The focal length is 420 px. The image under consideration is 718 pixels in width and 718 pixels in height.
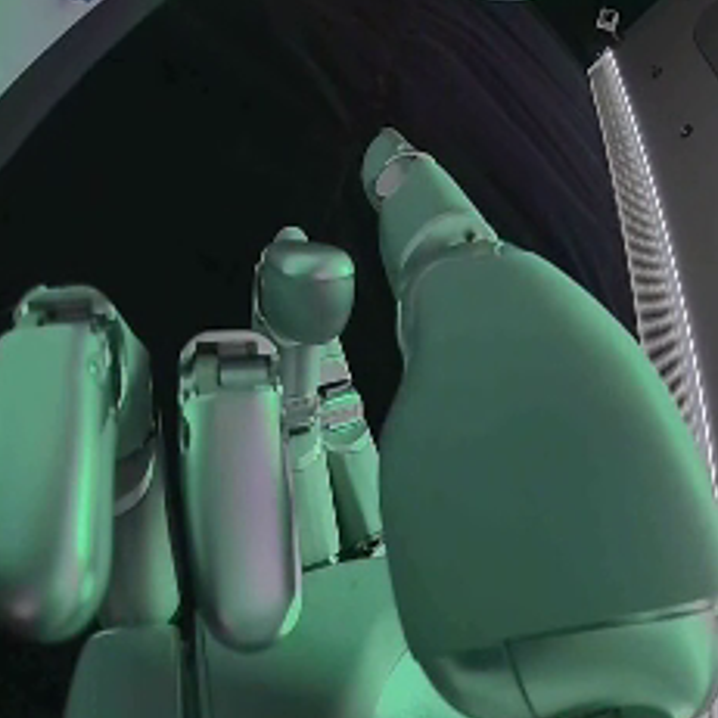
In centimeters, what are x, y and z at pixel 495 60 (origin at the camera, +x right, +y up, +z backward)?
(58.2, 104.4, -157.2)

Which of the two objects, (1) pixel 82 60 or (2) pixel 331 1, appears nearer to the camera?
(1) pixel 82 60

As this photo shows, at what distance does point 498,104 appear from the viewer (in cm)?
144.4

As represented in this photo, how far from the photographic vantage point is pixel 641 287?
161.3 centimetres

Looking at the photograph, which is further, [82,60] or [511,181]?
[511,181]

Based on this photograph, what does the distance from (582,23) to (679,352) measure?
206.1 centimetres

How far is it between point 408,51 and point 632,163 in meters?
1.46

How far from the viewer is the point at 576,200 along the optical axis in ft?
5.20

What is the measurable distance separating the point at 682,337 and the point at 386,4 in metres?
1.54

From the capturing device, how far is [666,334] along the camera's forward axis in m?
1.44

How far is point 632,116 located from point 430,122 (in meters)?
1.65

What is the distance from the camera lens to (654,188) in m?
1.68

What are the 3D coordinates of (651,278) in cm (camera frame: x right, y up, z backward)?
(131.3, 27.4, -157.9)

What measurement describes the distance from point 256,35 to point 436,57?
721 millimetres

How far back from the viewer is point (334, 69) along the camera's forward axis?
980 millimetres

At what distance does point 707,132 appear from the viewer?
4.673 feet

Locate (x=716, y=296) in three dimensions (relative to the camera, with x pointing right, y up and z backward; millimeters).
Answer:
(1398, 169, -1257)

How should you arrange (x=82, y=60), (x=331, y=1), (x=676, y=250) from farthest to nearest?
(x=676, y=250) > (x=331, y=1) > (x=82, y=60)

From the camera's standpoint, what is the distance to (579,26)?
7.394ft

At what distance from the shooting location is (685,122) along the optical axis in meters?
1.55

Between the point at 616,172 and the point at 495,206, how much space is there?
129.9 cm

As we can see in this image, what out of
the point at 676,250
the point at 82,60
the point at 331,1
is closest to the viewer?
the point at 82,60

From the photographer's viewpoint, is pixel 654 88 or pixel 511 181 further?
pixel 654 88
